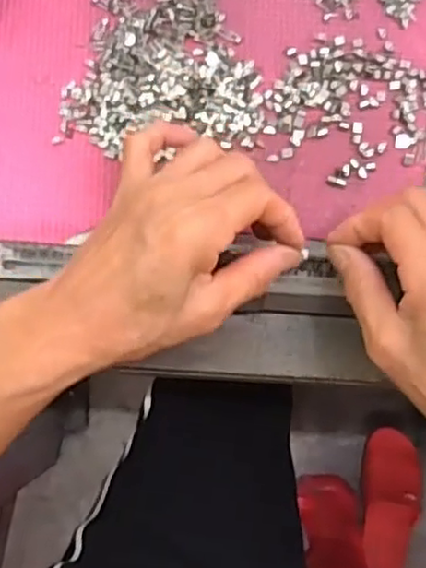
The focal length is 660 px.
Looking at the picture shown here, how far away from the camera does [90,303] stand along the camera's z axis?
0.297m

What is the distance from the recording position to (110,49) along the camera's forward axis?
389mm

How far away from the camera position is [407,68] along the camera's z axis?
38.4 cm

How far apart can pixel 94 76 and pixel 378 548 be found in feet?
2.885

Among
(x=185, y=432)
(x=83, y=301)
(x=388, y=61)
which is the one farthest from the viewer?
(x=185, y=432)

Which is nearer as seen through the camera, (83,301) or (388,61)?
(83,301)

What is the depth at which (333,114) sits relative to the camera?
1.246 ft

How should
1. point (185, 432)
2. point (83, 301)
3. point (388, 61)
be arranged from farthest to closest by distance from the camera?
1. point (185, 432)
2. point (388, 61)
3. point (83, 301)

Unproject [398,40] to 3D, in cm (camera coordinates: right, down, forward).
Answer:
(11.4, -14.9, 38.9)

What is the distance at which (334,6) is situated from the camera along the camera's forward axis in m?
0.393

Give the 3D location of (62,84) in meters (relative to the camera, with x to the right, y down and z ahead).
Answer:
(-0.085, -0.115, 0.388)

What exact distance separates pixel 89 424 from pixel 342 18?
0.812 m

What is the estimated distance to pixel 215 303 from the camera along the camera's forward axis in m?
0.312

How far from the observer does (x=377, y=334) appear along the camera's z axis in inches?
12.05

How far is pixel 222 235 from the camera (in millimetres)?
297

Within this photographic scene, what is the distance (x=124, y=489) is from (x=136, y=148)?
344 mm

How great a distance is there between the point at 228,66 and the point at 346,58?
0.071 metres

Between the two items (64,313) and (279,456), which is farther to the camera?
(279,456)

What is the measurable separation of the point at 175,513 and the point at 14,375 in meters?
0.321

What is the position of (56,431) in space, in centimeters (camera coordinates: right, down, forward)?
(-23.5, 22.5, 103.6)

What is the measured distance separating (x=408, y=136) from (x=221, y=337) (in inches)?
6.37

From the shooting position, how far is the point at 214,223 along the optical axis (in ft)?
0.966
